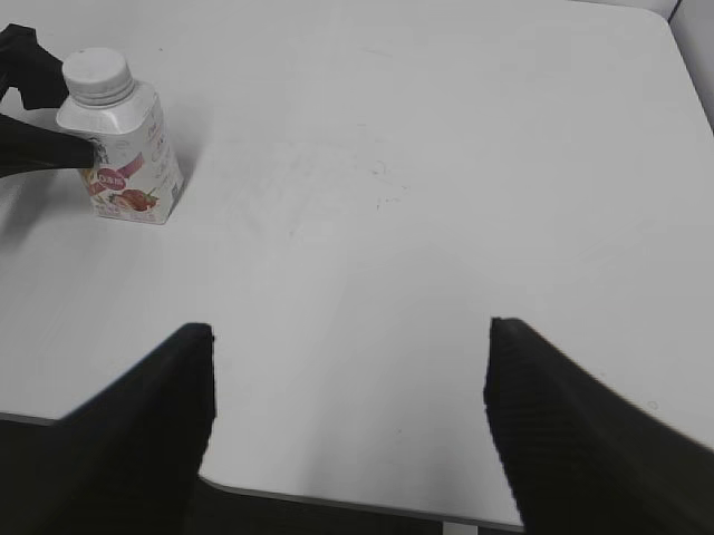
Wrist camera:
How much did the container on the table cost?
Can't tell from the photo

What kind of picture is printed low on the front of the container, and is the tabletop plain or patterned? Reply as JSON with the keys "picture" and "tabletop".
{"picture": "fruit", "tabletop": "plain"}

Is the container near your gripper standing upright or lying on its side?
Standing upright

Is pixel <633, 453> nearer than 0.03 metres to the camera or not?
Nope.

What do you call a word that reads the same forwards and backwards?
A palindrome

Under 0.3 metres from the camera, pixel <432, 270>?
Nope.

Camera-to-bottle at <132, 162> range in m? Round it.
0.38 metres.

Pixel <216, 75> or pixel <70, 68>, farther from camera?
Pixel <216, 75>.

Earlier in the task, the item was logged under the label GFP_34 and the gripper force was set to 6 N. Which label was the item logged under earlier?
The item was logged under the label GFP_34.

